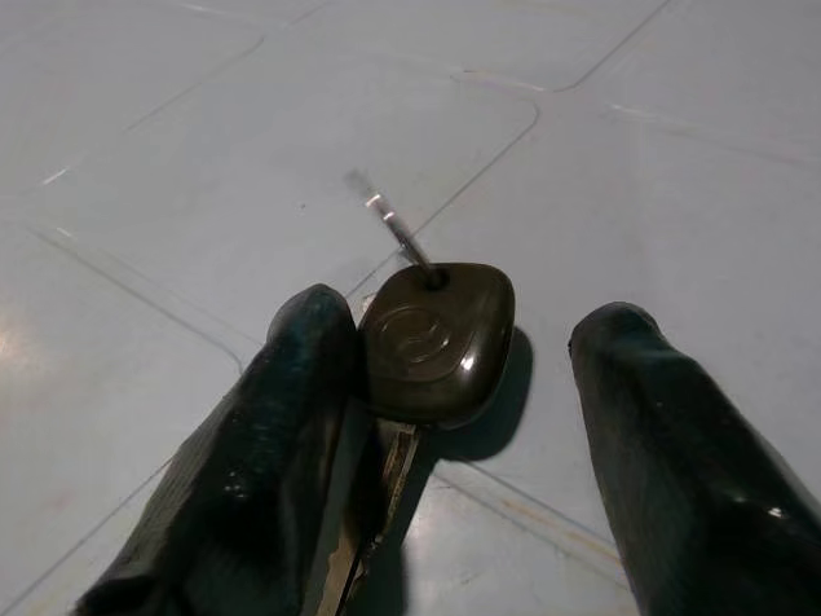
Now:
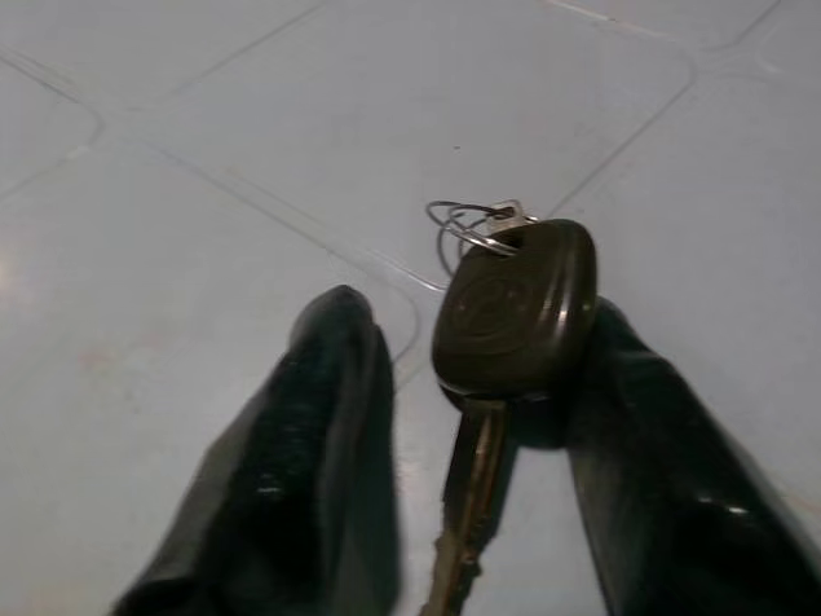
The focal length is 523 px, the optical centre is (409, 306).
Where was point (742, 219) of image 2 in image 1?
[561, 255]
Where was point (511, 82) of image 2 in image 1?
[362, 139]
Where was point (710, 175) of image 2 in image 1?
[536, 213]
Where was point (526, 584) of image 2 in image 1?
out of view
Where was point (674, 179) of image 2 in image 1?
[500, 220]
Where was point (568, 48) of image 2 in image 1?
[421, 101]
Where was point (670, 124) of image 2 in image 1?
[506, 167]
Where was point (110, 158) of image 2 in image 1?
out of view
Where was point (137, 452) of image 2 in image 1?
out of view
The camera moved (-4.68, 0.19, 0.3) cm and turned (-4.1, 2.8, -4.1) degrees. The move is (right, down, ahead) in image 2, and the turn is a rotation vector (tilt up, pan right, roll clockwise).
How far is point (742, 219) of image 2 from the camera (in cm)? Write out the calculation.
Match in image 1: (561, 255)
Lens distortion: small
Without the rotation = (561, 255) rotated by (4.1, -2.8, 4.1) degrees = (539, 228)
Shift in x = 539 - 742 = -203 px
Pixels from centre = 539 - 409 = 130 px
Depth = (focal length × move right - pixels from centre × move ahead) / shift = (523 × (-4.68) - 130 × 0.3) / (-203) = (-2447.64 - 39) / (-203) = -2486.64 / (-203) = 12.2 cm
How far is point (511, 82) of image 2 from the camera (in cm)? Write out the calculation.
Match in image 1: (362, 139)
Lens distortion: small
Without the rotation = (362, 139) rotated by (4.1, -2.8, 4.1) degrees = (348, 92)
Shift in x = 348 - 511 = -163 px
Pixels from centre = 348 - 409 = -61 px
Depth = (focal length × move right - pixels from centre × move ahead) / shift = (523 × (-4.68) - (-61) × 0.3) / (-163) = (-2447.64 - (-18.3)) / (-163) = -2429.34 / (-163) = 14.9 cm
